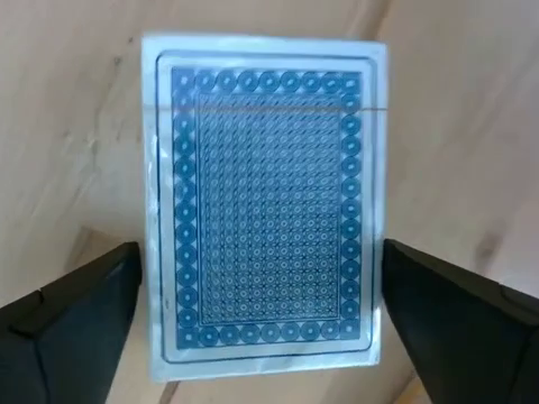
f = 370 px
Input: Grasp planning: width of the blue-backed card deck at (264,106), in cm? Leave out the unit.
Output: 6.2
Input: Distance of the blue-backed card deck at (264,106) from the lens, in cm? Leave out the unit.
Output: 9.2
